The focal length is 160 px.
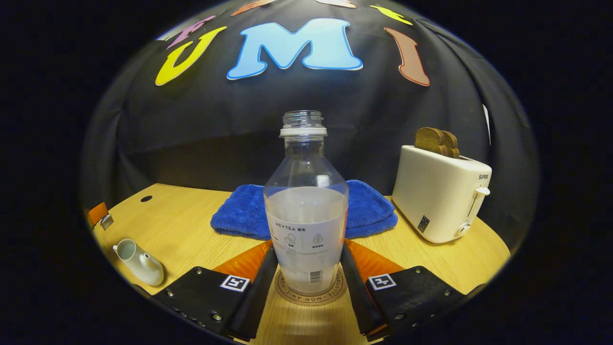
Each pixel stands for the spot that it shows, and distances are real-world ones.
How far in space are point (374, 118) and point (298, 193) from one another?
337mm

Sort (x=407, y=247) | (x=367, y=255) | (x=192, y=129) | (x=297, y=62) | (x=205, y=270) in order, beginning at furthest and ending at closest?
(x=192, y=129), (x=297, y=62), (x=407, y=247), (x=367, y=255), (x=205, y=270)

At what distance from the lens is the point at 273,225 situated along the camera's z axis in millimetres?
94

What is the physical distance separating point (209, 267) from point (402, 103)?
575 millimetres

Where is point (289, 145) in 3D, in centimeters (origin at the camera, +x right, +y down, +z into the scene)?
(-1.1, -2.2, 9.3)

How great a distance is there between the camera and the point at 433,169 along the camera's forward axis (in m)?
0.186

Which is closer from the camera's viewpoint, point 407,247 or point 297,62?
point 407,247

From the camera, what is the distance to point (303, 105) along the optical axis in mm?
312

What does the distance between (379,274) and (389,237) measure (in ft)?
0.608

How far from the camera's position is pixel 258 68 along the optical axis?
0.275m

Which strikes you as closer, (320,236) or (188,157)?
(320,236)

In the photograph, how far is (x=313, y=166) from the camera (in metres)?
0.093

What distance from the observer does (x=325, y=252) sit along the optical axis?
0.093 m

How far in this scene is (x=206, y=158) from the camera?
360mm

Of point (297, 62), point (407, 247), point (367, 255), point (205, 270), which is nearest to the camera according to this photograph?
point (205, 270)

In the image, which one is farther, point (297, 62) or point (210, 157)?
point (210, 157)

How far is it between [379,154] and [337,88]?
0.698 feet

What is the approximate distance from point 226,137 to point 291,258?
35.9 cm

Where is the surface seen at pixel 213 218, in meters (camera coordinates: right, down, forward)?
(-0.171, 0.087, 0.232)

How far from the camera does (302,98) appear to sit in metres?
0.307

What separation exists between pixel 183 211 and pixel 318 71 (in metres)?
0.518

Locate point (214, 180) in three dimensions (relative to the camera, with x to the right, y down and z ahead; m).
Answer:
(-0.277, 0.015, 0.396)

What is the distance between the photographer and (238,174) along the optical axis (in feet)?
1.247
